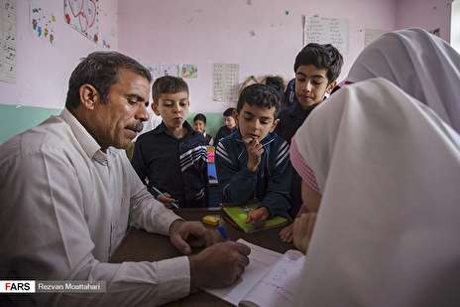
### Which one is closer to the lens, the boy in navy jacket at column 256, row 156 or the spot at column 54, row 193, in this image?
spot at column 54, row 193

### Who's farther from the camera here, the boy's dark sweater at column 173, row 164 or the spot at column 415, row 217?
boy's dark sweater at column 173, row 164

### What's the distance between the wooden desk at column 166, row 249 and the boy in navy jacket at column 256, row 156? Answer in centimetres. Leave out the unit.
43.7

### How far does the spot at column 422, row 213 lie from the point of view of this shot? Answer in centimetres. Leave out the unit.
54.8

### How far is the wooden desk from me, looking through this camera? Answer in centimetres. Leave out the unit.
91.5

